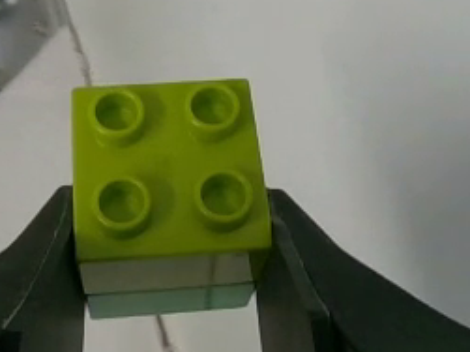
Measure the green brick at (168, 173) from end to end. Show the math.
Physical size ≈ 3.5 cm
Opposite edges: (162, 84), (176, 290)
Size in the image = √((176 - 162)² + (290 - 84)²) = 206 px
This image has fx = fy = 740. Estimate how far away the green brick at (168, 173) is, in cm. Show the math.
Depth = focal length × physical size / size in the image = 740 × 3.5 / 206 = 12.6 cm
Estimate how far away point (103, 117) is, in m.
0.13
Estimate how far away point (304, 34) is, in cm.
36.5
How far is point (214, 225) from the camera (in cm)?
11.5
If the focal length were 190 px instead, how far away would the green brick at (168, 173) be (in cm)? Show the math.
Depth = focal length × physical size / size in the image = 190 × 3.5 / 206 = 3.2 cm
